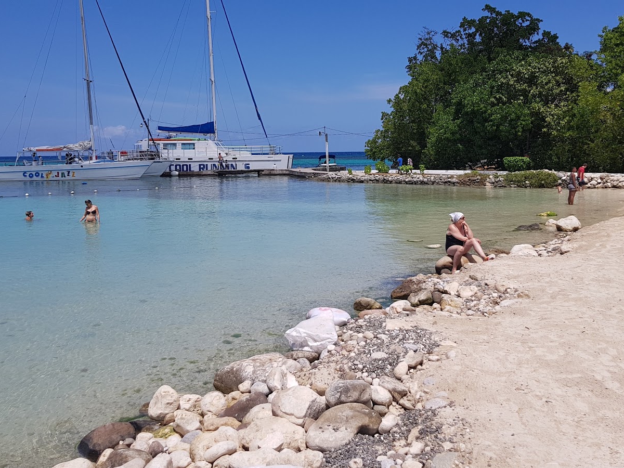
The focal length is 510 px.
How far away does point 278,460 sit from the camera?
3.93 metres

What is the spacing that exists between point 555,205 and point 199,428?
884 inches

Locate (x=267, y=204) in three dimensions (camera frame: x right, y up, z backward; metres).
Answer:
(-2.46, 1.61, -27.98)

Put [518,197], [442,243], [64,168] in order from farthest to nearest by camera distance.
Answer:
[64,168]
[518,197]
[442,243]

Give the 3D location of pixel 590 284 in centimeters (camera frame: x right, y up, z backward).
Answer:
(430, -78, -783)

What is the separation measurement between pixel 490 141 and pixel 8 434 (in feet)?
132

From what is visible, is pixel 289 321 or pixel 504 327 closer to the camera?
pixel 504 327

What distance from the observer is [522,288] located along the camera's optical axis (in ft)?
26.2

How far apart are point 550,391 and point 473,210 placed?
1891 cm

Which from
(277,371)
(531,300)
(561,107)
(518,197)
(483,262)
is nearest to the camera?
(277,371)

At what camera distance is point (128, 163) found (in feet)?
157

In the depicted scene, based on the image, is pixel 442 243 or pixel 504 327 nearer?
pixel 504 327

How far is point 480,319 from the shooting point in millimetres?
6822

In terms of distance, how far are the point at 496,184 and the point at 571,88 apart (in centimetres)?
979

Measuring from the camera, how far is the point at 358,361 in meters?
5.55

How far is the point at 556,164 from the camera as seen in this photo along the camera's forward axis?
122 feet

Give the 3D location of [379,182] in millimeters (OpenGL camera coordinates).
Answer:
(5622, 4310, -42413)

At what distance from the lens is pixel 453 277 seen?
945 cm

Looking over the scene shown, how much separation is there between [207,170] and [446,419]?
169 feet

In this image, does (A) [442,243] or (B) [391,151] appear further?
(B) [391,151]

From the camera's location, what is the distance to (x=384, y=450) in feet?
12.9

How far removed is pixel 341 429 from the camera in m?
4.19

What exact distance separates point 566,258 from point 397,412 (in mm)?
7076
